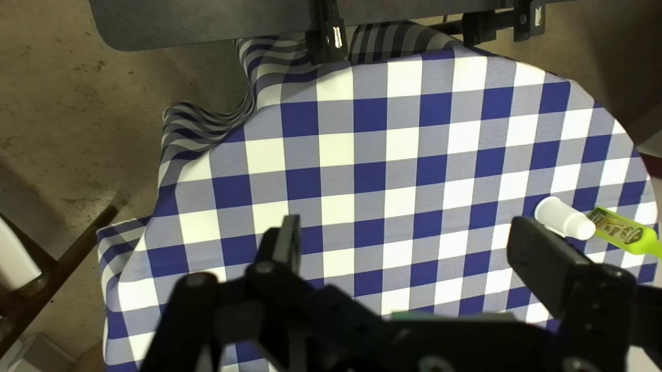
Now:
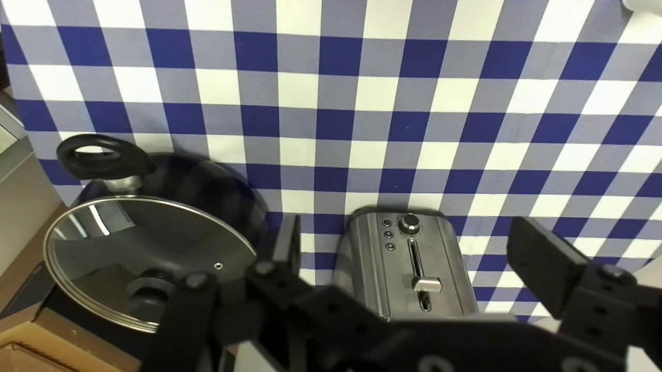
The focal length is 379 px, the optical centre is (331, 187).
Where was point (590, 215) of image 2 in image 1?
hidden
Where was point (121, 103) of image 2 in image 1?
hidden
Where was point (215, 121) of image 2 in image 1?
hidden
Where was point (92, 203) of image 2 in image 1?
out of view
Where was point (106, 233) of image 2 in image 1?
out of view
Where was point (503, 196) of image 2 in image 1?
hidden
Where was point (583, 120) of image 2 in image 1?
hidden
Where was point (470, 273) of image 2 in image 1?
out of view
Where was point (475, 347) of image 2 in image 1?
on the gripper
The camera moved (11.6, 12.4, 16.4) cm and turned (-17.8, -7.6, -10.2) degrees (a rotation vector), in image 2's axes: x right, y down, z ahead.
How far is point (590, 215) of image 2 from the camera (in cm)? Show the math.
Match in image 1: hidden, so can't triangulate
Estimated depth ≈ 54.2 cm
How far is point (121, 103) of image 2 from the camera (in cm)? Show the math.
Match in image 1: hidden, so can't triangulate
Estimated depth ≈ 43.6 cm
